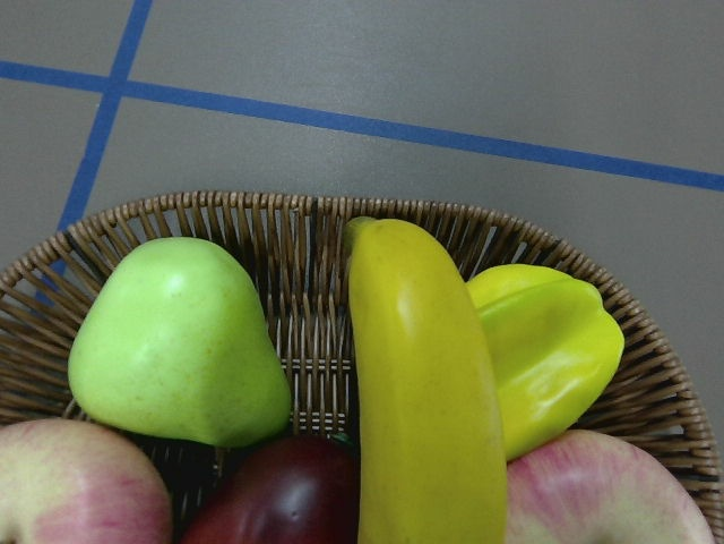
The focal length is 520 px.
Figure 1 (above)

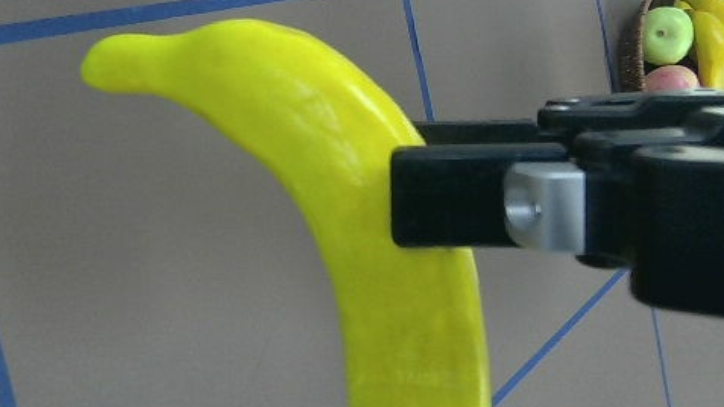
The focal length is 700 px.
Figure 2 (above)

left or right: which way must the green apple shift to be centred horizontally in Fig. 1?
Right

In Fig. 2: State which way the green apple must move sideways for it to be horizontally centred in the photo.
Left

